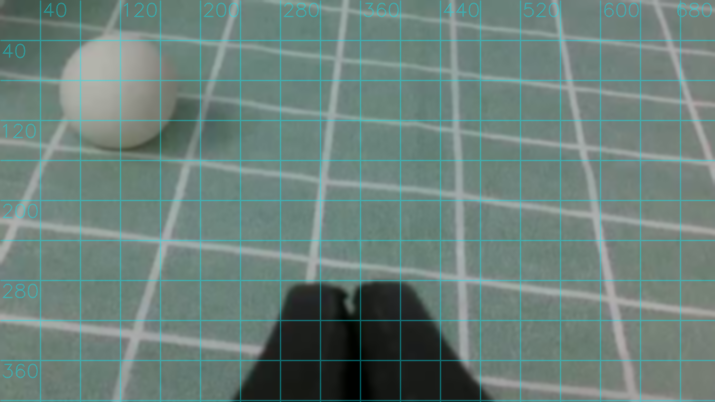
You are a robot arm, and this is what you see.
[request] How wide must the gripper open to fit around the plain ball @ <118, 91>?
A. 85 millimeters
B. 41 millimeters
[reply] B.
